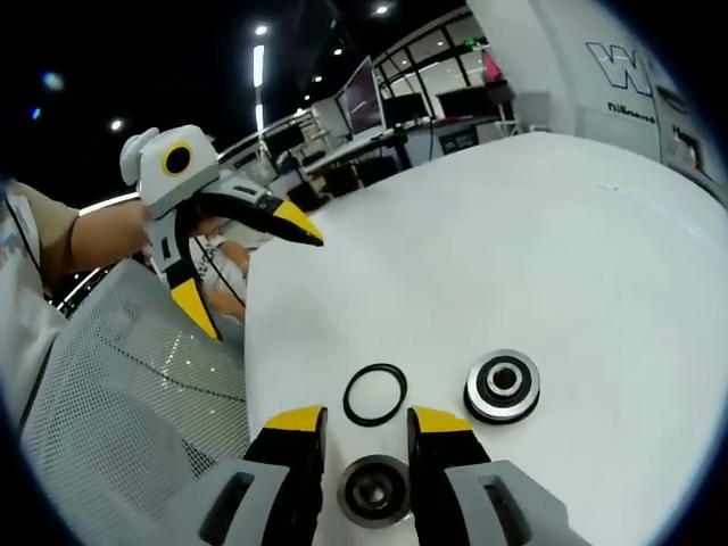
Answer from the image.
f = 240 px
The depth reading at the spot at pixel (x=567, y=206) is 22 cm.
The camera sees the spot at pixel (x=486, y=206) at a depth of 28 cm.
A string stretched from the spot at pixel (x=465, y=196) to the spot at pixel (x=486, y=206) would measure 5 cm.
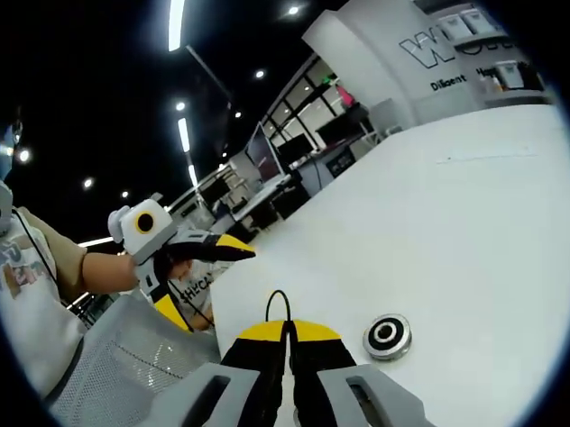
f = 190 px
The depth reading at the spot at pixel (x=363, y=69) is 156 cm.
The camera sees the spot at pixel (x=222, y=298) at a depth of 39 cm.
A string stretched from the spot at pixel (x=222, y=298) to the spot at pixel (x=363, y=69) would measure 239 cm.
